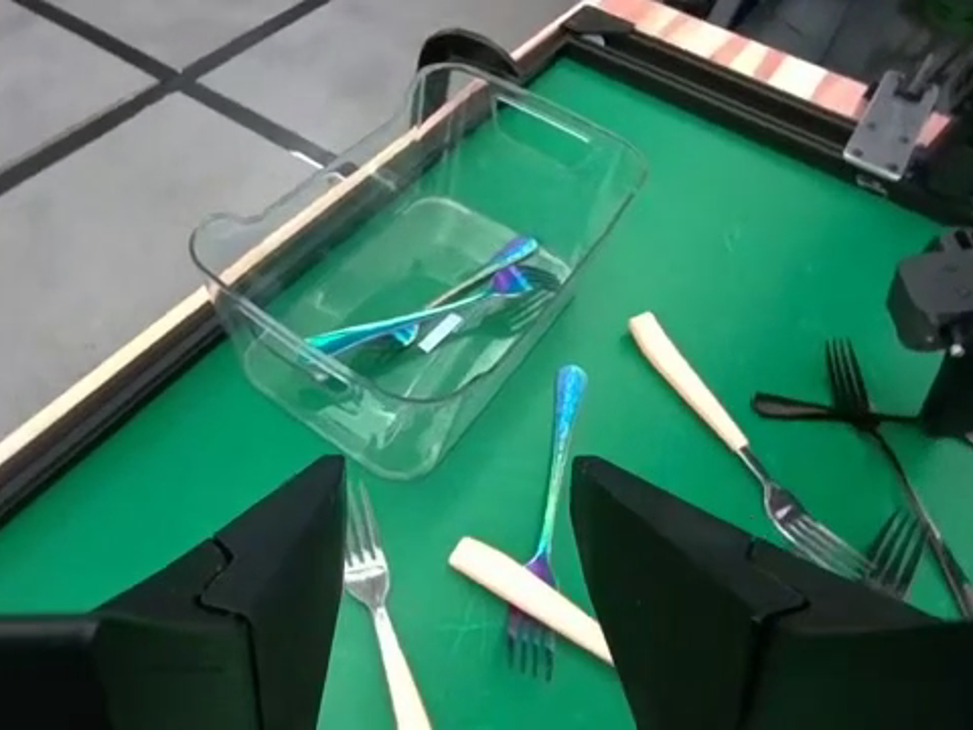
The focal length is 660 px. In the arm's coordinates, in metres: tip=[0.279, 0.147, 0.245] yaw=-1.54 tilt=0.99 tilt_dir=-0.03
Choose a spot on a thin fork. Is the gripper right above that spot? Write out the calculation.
Thin fork: pixel (894, 550)
Going straight down, the gripper lands at: (379, 727)
Offset right in the picture ~ 0.301 m
Offset up in the picture ~ 0.093 m
Picture right, in the arm's axes = (cos(yaw), sin(yaw)) = (cos(-1.54), sin(-1.54)) = (0.031, -1.000)
Picture up, in the arm's axes = (-sin(yaw), cos(yaw)) = (1.000, 0.031)
Move = offset right * picture right + offset up * picture up = 0.301 * (0.031, -1.000) + 0.093 * (1.000, 0.031) = (0.102, -0.298) m
New position = tip + move = (0.279, 0.147) + (0.102, -0.298) = (0.381, -0.151) m
Length of the move = sqrt(0.102**2 + (-0.298)**2) = 0.315 m
Lined up (within 0.02 m)? 0.315 >= 0.02, so no
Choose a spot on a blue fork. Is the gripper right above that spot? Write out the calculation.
Blue fork: pixel (530, 639)
Going straight down, the gripper lands at: (379, 727)
Offset right in the picture ~ 0.076 m
Offset up in the picture ~ 0.041 m
Picture right, in the arm's axes = (cos(yaw), sin(yaw)) = (cos(-1.54), sin(-1.54)) = (0.031, -1.000)
Picture up, in the arm's axes = (-sin(yaw), cos(yaw)) = (1.000, 0.031)
Move = offset right * picture right + offset up * picture up = 0.076 * (0.031, -1.000) + 0.041 * (1.000, 0.031) = (0.043, -0.075) m
New position = tip + move = (0.279, 0.147) + (0.043, -0.075) = (0.322, 0.072) m
Length of the move = sqrt(0.043**2 + (-0.075)**2) = 0.086 m
Lined up (within 0.02 m)? 0.086 >= 0.02, so no
